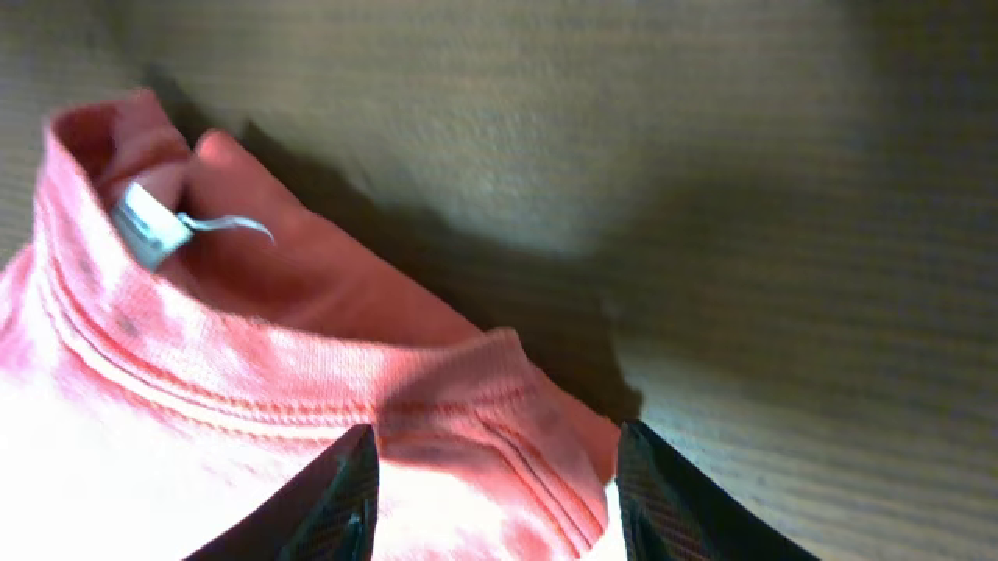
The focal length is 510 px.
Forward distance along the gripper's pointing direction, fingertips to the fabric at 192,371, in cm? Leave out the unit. 3.1
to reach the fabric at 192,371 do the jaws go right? No
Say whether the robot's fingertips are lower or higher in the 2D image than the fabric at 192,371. Lower
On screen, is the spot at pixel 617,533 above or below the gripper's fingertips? Below
